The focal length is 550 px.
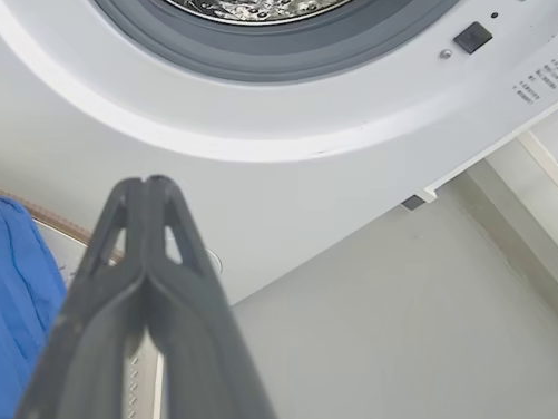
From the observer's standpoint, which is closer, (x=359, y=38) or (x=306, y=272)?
(x=359, y=38)

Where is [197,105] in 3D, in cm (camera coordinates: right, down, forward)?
(-7.6, -9.7, 50.4)

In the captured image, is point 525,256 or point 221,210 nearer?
point 221,210

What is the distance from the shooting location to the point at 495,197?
1908mm

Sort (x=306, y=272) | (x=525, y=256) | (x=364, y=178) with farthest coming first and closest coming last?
(x=525, y=256) → (x=306, y=272) → (x=364, y=178)

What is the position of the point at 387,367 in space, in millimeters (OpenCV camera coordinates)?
(179, 272, 1042)

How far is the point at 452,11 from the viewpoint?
0.466 m

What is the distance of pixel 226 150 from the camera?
1.753 ft

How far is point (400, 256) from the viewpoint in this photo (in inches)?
51.74

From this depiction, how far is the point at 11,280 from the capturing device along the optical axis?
0.437 m

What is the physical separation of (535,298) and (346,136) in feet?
4.509

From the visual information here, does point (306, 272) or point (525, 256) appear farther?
point (525, 256)

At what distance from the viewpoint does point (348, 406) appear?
0.909 meters

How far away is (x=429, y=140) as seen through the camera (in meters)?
0.538

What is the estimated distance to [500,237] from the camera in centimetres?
182.4

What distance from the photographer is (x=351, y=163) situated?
553mm

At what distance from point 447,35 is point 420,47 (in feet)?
0.072

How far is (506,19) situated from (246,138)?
0.773 ft

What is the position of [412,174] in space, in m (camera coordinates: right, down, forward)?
(0.124, -0.035, 0.568)

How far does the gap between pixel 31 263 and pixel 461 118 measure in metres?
0.400

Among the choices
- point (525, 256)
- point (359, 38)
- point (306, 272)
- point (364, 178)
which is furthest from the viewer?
point (525, 256)

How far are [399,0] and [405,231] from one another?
3.268 ft

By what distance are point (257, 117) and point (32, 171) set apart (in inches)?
9.34
